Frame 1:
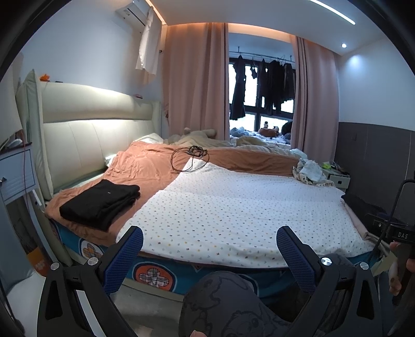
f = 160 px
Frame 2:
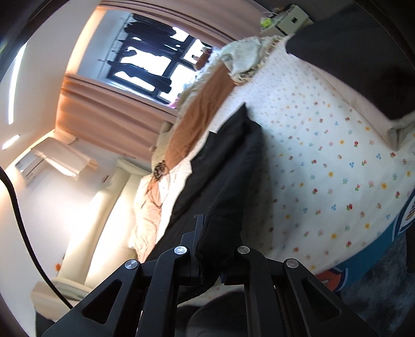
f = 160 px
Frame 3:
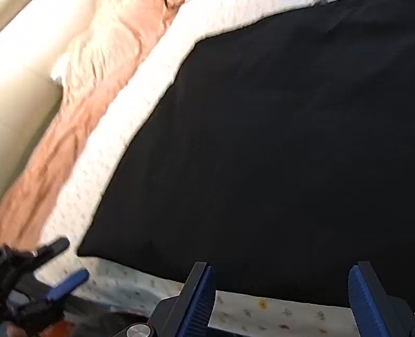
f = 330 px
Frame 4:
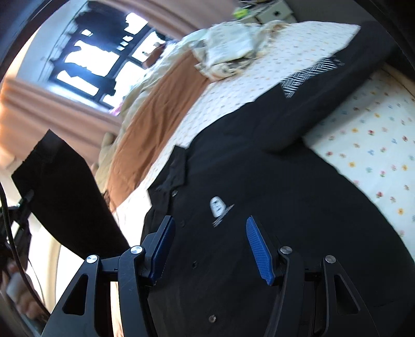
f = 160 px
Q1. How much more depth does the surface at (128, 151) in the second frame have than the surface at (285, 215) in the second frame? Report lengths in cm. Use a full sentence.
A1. Seen from the camera, the surface at (128, 151) in the second frame lies further off than the surface at (285, 215) in the second frame by about 171.4 cm.

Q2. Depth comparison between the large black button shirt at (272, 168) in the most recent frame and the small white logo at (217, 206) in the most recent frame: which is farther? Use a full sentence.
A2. Ranking the large black button shirt at (272, 168) in the most recent frame and the small white logo at (217, 206) in the most recent frame by depth, the farther comes out as the small white logo.

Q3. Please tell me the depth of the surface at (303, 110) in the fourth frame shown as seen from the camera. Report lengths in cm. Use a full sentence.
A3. Seen from the camera, the surface at (303, 110) in the fourth frame shown lies at a depth of 17.3 cm.

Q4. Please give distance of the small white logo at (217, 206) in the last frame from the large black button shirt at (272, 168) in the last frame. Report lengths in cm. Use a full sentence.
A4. The Euclidean distance from the small white logo at (217, 206) in the last frame to the large black button shirt at (272, 168) in the last frame measures 11.6 cm.

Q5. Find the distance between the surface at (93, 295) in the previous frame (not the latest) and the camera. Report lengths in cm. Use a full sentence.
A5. The surface at (93, 295) in the previous frame (not the latest) is at a depth of 35.8 cm.

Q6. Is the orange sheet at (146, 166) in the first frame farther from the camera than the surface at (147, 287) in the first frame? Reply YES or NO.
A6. YES.

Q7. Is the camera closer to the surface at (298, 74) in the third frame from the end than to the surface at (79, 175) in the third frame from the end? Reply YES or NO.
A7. YES.

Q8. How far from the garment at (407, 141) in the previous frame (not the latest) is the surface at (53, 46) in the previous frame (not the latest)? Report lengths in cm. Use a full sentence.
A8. Taking depth into account, the surface at (53, 46) in the previous frame (not the latest) and the garment at (407, 141) in the previous frame (not the latest) are 125.7 cm apart.

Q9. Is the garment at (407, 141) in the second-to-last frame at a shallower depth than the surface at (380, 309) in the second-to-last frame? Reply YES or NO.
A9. NO.

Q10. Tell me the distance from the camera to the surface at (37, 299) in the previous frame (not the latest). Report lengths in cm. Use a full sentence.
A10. Relative to the camera, the surface at (37, 299) in the previous frame (not the latest) sits at a depth of 29.1 cm.

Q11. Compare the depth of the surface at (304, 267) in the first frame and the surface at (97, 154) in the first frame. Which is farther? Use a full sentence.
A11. In terms of distance to the camera, between the surface at (304, 267) in the first frame and the surface at (97, 154) in the first frame the larger belongs to the surface at (97, 154) in the first frame.

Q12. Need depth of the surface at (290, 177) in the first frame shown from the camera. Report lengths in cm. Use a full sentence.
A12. Along the camera's viewing axis, the surface at (290, 177) in the first frame shown is 115.9 cm out.

